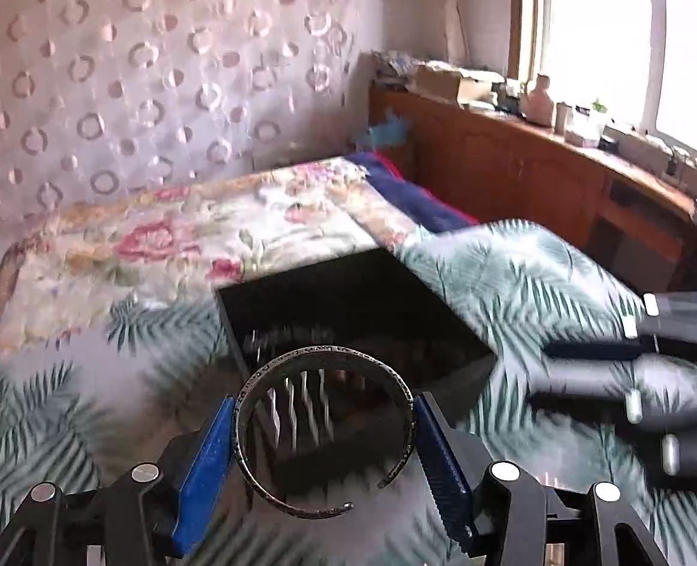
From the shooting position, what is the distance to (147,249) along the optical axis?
0.902 metres

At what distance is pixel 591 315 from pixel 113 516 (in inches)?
15.03

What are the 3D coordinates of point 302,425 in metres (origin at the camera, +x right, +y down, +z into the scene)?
(-0.027, 0.083, 0.202)

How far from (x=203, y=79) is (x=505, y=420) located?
197.1 cm

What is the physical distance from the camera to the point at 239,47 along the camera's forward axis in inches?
61.98

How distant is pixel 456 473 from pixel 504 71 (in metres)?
2.120

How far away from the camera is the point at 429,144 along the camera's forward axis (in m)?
1.772

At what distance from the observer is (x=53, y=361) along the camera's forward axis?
9.08 inches

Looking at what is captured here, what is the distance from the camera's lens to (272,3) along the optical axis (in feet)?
4.907

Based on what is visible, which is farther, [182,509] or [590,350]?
[590,350]

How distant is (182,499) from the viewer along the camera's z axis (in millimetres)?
63

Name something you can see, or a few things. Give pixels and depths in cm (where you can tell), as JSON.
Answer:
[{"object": "black box", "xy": [355, 312], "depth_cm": 27.7}, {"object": "open bangle", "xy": [323, 433]}]

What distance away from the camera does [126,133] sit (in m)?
1.522

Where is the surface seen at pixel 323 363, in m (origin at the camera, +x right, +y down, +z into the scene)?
(-0.010, 0.031, 0.138)

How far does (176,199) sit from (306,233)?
541 millimetres

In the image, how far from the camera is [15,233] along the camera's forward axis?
4.552 feet

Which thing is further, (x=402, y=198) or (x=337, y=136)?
(x=337, y=136)
